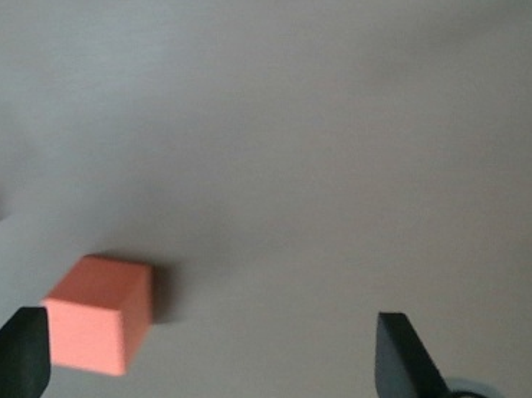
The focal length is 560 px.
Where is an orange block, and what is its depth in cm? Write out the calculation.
Location: (98, 309)
Endpoints: (87, 370), (106, 259)
Size in pixels = √((106 - 87)² + (370 - 259)²) = 113 px
True size ≈ 8.3 cm
Depth = focal length × true size / size in pixels = 560 × 8.3 / 113 = 41.1 cm
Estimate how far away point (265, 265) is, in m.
0.43
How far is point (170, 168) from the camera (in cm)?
42.3
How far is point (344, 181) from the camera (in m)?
0.40
